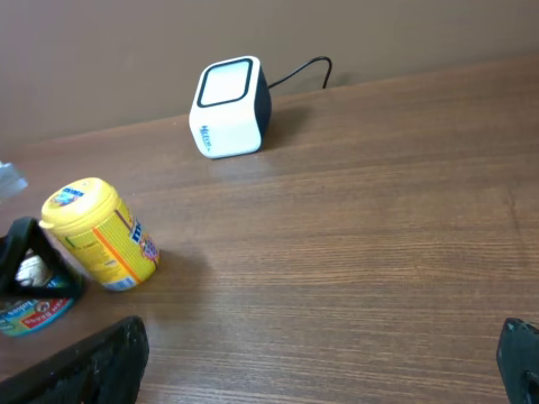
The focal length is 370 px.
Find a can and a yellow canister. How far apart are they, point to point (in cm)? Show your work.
Can: pixel (18, 318), depth ≈ 30.3 cm
Yellow canister: pixel (88, 219), depth ≈ 27.8 cm
Difference in the image plane ≈ 11.3 cm
Depth difference = 30.3 - 27.8 = 2.5 cm
Straight-line distance = √(difference in the image plane² + depth difference²) = √(11.3² + 2.5²) = 11.6 cm
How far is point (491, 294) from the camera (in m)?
0.240
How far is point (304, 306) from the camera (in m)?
0.268
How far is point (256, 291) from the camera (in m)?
0.290
